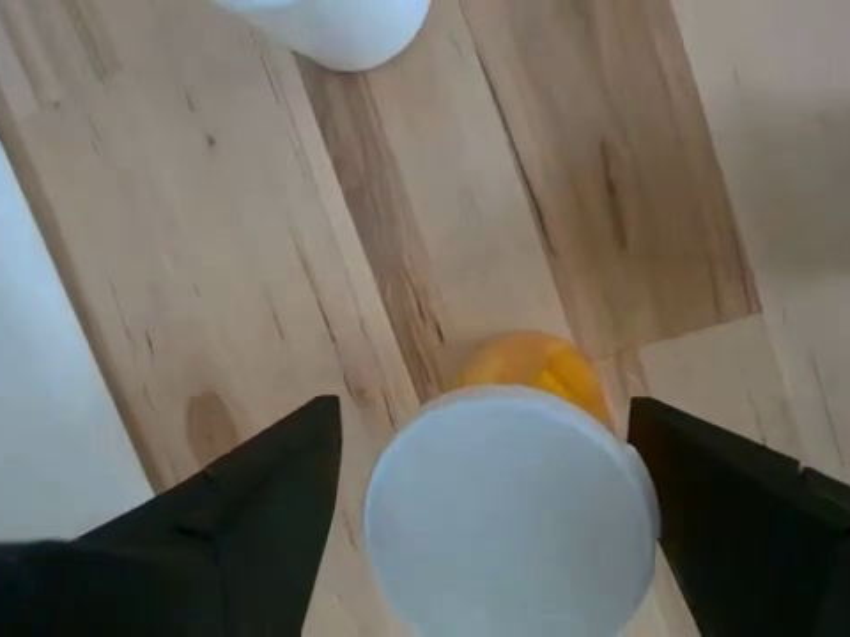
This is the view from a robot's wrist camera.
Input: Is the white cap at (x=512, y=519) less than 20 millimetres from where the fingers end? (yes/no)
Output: no
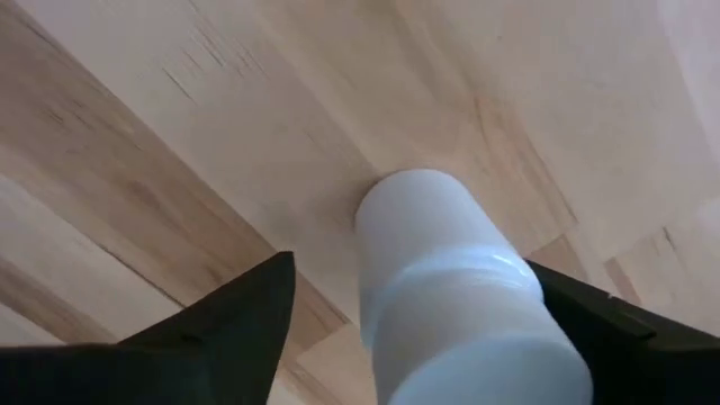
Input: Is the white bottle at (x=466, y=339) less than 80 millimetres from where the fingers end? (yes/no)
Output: yes
